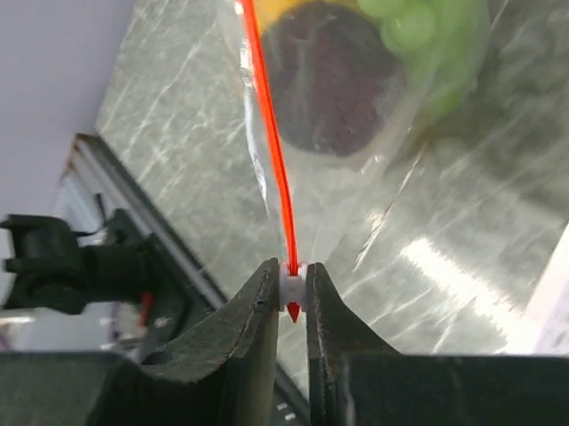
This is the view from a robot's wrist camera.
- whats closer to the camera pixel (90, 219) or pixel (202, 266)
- The closer one is pixel (202, 266).
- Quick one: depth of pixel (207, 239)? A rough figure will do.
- I'd say 47 centimeters.
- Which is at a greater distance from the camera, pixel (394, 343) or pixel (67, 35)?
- Pixel (67, 35), it's more distant.
